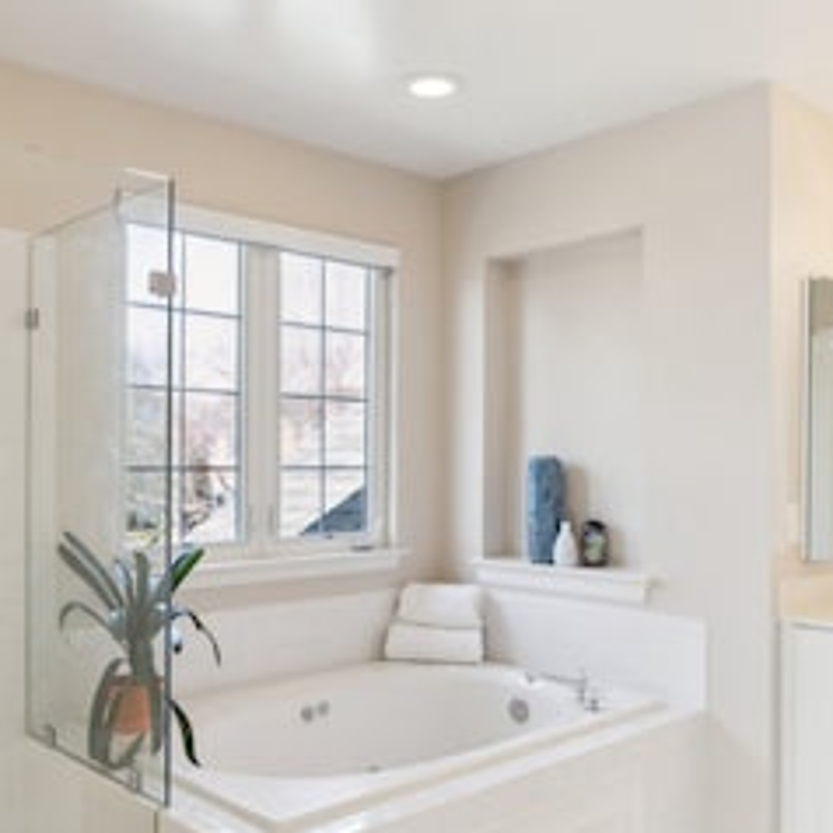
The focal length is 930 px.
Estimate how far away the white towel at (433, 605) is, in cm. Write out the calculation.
Edges: (396, 604), (481, 607)
Physical size ≈ 33.6 cm
Size in pixels = √((481 - 396)² + (607 - 604)²) = 85 px
Depth = focal length · physical size / size in pixels = 930 · 33.6 / 85 = 367.6 cm
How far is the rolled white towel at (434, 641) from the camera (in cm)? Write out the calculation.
Edges: (383, 642), (485, 648)
Physical size ≈ 39.3 cm
Size in pixels = √((485 - 383)² + (648 - 642)²) = 102 px
Depth = focal length · physical size / size in pixels = 930 · 39.3 / 102 = 358.3 cm
